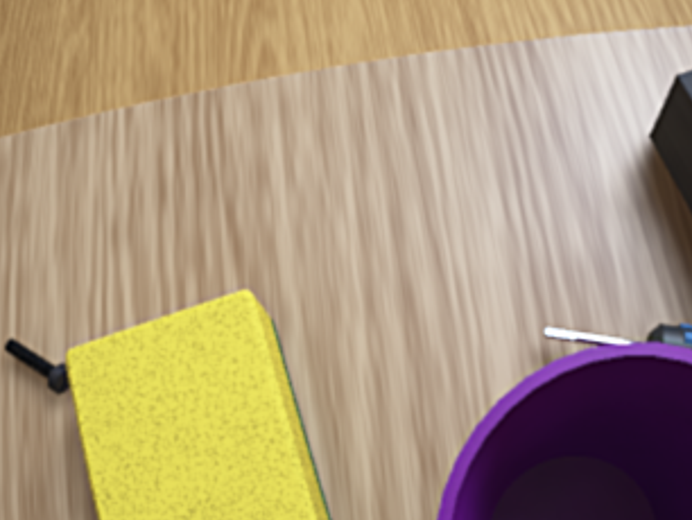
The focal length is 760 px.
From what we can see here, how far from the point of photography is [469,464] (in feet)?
0.50

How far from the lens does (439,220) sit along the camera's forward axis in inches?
10.64

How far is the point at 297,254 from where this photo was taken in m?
0.27

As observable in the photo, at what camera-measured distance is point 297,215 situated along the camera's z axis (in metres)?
0.28

